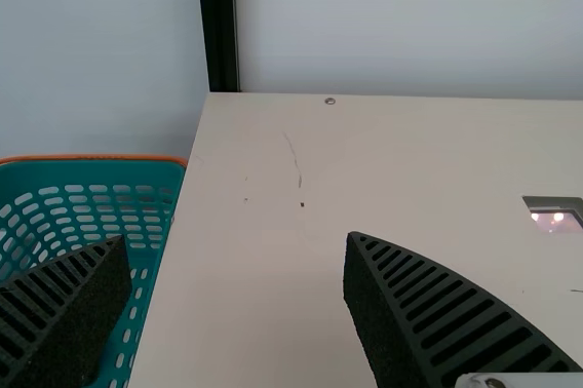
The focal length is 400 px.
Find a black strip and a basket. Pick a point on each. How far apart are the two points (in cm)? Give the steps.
Black strip: at (219, 64), depth ≈ 53.4 cm
Basket: at (32, 209), depth ≈ 55.8 cm
Gap in the image plane ≈ 32.8 cm
Depth gap = 55.8 - 53.4 = 2.4 cm
Straight-line distance = sqrt(gap in the image plane^2 + depth gap^2) = sqrt(32.8^2 + 2.4^2) = 32.9 cm
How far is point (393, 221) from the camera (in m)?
0.401
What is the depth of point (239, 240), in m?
0.384
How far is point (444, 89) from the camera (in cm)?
58.2
